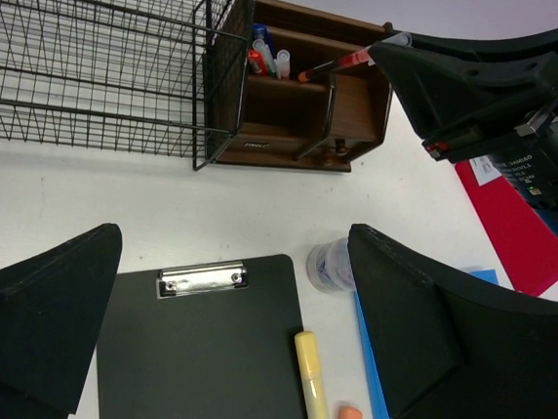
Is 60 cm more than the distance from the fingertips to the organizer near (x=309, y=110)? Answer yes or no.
Yes.

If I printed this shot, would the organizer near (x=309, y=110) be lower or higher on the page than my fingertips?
Higher.

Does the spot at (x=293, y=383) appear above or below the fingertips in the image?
Below.

